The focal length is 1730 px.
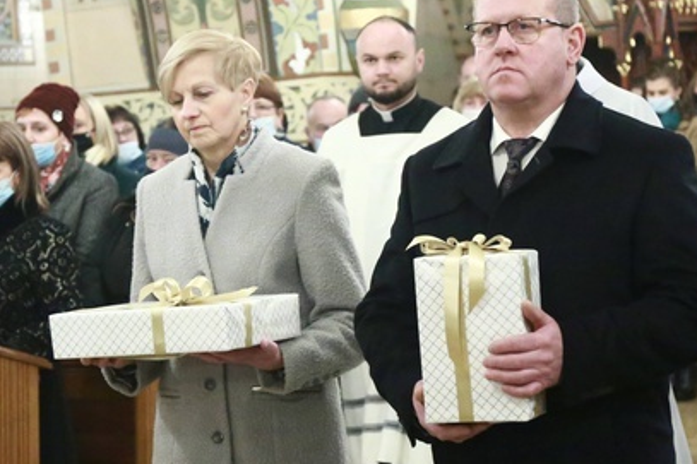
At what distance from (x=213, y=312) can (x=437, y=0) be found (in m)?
19.4

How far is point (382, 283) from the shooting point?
11.4 ft

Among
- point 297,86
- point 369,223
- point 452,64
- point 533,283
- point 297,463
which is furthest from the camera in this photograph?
point 452,64

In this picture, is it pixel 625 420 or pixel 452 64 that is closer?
pixel 625 420

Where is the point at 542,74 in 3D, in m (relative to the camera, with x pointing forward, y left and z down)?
(3.33, -0.37, -0.30)

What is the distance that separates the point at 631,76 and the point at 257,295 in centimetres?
1363

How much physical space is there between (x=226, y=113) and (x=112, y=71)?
30.3 feet

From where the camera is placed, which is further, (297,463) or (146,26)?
(146,26)

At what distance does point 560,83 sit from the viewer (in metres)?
3.38

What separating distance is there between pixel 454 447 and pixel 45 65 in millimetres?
14879

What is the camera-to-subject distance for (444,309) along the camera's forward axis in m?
3.18

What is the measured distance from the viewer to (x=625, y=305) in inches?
126

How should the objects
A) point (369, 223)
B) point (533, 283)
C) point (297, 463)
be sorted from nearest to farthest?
point (533, 283), point (297, 463), point (369, 223)

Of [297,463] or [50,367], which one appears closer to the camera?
[297,463]

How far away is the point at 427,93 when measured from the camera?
23.5 m

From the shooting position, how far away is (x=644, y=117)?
5160mm

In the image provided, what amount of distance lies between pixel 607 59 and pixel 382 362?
560 inches

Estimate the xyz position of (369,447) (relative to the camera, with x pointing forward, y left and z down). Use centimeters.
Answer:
(562, -7, 70)

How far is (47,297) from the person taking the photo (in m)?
5.20

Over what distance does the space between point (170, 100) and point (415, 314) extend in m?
0.89

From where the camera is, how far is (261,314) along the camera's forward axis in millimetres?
3677

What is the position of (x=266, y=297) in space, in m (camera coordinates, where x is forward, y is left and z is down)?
(3.73, 0.18, 0.14)

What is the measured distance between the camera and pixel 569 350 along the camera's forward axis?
10.2 feet
